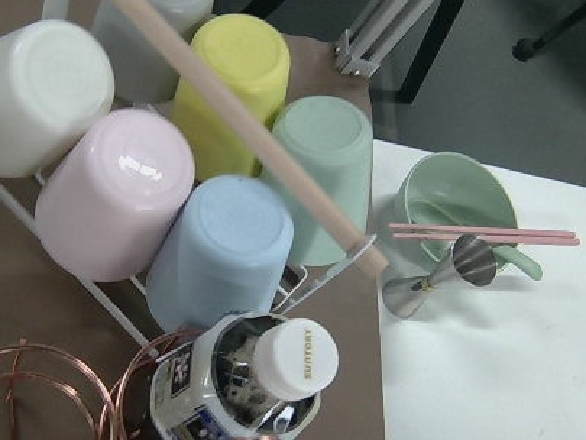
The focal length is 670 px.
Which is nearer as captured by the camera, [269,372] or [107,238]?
[269,372]

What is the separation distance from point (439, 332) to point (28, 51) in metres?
0.49

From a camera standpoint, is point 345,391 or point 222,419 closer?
point 222,419

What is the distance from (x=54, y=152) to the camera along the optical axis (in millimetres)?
349

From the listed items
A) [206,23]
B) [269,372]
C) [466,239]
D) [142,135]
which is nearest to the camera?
[269,372]

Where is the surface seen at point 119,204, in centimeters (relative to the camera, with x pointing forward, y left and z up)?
(32.7, 8.5, 0.8)

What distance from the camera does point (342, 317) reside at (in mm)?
521

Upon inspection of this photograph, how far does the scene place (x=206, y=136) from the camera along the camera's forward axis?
386 millimetres

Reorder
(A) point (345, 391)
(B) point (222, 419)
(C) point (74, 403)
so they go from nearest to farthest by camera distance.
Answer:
(B) point (222, 419), (C) point (74, 403), (A) point (345, 391)

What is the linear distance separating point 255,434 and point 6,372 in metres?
0.22

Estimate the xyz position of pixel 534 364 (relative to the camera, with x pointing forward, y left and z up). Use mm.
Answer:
(716, -250, -150)

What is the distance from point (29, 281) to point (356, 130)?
0.23m

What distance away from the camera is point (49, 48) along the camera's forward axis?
1.079ft

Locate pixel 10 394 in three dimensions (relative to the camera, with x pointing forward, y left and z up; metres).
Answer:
(0.399, 0.175, -0.108)

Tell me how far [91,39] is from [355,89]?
30.8 cm

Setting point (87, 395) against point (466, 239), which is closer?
point (87, 395)

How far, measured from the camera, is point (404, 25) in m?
0.55

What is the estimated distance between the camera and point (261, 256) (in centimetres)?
34.3

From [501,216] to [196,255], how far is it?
1.501 ft

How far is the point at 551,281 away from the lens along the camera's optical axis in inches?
30.32

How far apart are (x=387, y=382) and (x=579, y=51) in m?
1.87

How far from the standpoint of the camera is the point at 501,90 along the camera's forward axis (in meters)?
1.97

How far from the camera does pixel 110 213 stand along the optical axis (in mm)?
331
